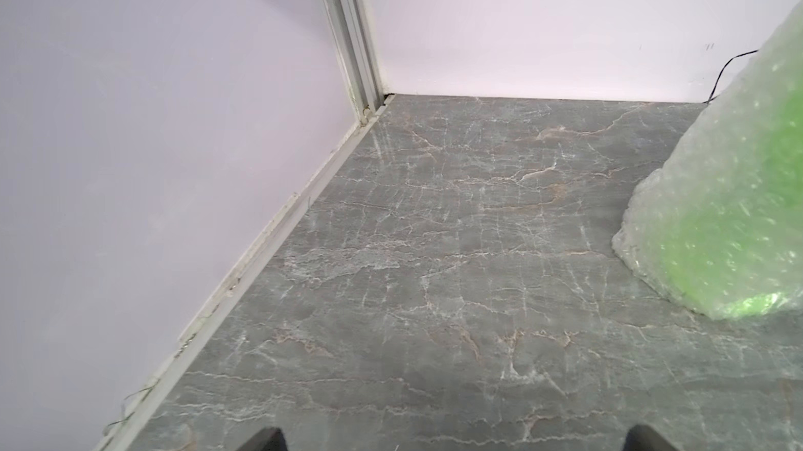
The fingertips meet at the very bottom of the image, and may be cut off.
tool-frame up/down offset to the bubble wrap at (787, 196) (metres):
0.05 up
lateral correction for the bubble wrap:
right
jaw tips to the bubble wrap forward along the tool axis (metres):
0.06
